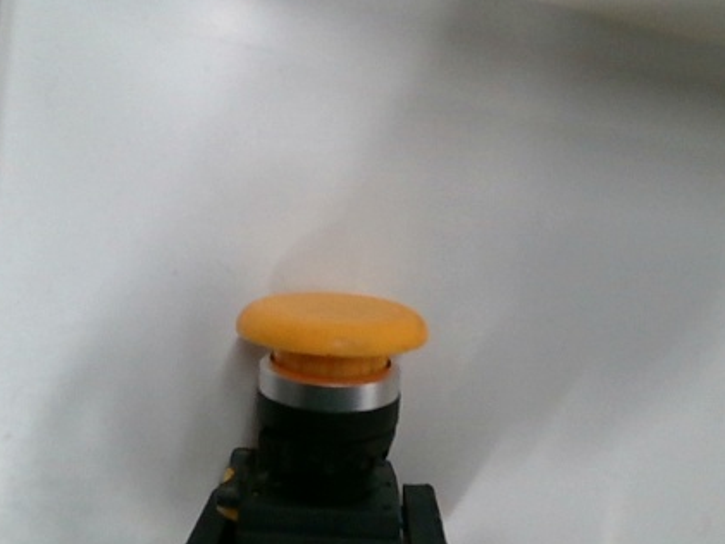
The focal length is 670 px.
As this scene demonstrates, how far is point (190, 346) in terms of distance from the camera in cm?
15.2

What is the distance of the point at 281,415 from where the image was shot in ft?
0.44

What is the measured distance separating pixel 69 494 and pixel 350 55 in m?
0.12

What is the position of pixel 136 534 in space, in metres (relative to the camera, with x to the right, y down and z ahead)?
(-0.053, 0.062, 0.156)

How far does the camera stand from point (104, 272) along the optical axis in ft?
0.48

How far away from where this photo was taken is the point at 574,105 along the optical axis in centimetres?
16.1

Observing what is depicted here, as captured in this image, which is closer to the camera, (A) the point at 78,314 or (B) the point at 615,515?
(A) the point at 78,314

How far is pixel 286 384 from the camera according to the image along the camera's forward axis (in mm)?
132

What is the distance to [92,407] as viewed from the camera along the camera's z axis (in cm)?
15.1

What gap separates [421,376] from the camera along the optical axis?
159mm

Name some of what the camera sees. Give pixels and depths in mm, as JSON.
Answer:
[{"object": "button", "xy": [333, 322], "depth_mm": 132}]

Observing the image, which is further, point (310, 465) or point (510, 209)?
point (510, 209)

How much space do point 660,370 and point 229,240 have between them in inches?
4.53

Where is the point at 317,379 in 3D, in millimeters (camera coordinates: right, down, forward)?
(-9, 21, 132)

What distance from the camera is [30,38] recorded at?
0.14m

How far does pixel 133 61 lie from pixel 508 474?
13.4cm

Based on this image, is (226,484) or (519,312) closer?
(226,484)
